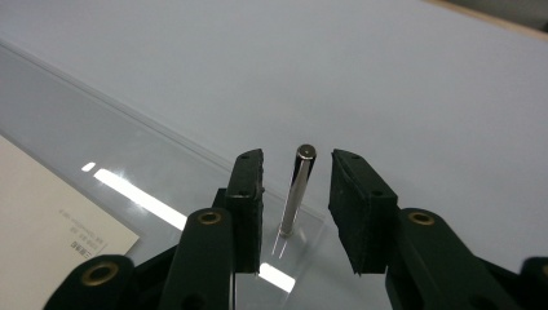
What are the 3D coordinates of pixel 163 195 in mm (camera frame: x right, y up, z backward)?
(-56, -21, -144)

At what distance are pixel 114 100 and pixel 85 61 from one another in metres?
0.045

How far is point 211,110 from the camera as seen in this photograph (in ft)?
0.576

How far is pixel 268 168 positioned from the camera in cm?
15.6

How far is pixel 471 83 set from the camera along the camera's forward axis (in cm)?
20.5

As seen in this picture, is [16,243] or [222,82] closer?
[16,243]

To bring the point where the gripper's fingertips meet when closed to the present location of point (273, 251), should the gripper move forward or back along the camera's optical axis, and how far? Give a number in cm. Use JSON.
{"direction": "forward", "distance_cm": 2.0}

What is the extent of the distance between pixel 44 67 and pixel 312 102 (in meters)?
0.180

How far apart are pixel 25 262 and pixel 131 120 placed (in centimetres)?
8.5

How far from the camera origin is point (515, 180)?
0.162 m

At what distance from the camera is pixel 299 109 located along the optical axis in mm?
181

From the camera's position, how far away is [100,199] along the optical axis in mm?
141

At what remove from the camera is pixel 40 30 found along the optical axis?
20.6 cm

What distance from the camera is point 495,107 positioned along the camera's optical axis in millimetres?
193

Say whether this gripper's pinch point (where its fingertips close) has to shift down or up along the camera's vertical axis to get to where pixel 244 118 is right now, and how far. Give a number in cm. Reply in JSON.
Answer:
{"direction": "up", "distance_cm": 2.9}

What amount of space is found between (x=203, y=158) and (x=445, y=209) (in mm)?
134

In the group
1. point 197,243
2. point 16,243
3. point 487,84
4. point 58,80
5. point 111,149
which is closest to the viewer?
point 197,243

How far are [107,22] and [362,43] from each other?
199mm

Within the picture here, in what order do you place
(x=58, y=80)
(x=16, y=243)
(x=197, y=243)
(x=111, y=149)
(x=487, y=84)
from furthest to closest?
(x=487, y=84) > (x=58, y=80) > (x=111, y=149) > (x=16, y=243) > (x=197, y=243)

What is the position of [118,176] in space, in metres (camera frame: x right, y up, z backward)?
(-0.082, -0.011, -0.148)

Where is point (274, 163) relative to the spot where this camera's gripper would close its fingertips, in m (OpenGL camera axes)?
(-0.008, 0.002, -0.046)

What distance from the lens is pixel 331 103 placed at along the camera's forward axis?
18.5 cm

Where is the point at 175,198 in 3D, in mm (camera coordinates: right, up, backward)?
(-50, -22, -144)

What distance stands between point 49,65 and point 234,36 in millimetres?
128

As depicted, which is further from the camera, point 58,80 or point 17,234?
point 58,80

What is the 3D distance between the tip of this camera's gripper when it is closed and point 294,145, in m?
0.055

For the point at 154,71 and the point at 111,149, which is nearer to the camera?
the point at 111,149
